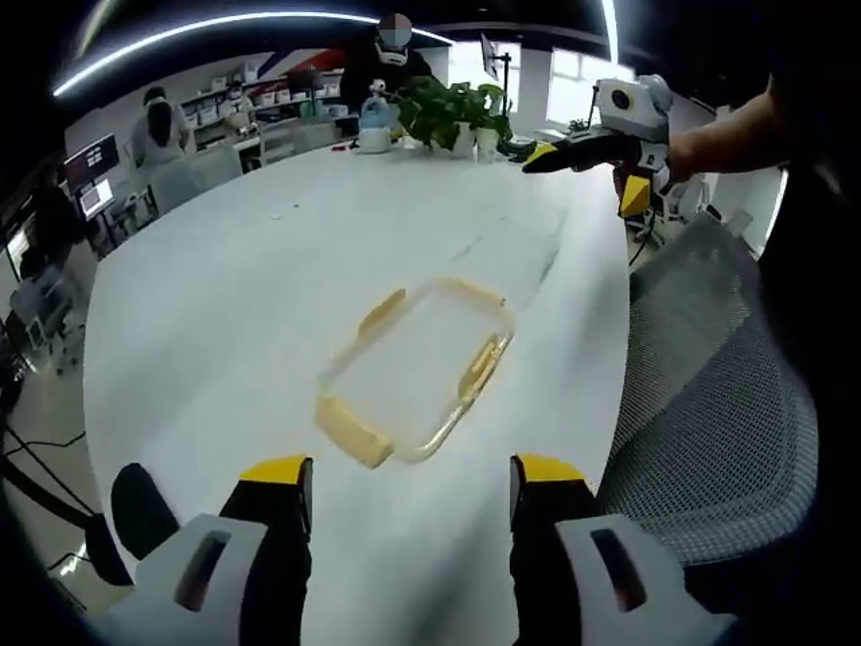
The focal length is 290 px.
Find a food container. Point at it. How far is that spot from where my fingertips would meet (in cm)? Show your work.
Where the fingertips would meet: at (417, 435), depth ≈ 12.4 cm
Food container: at (396, 393), depth ≈ 21.7 cm
Forward = object depth - fingertip depth = 21.7 - 12.4 = 9.3 cm
Right of the fingertips ≈ -1.9 cm
Down from the fingertips ≈ 0.2 cm
Distance = sqrt(forward^2 + right^2 + down^2) = sqrt(9.3^2 + (-1.9)^2 + 0.2^2) = 9.5 cm
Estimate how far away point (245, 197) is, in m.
0.59
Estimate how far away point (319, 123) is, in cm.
216.8
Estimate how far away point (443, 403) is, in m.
0.21
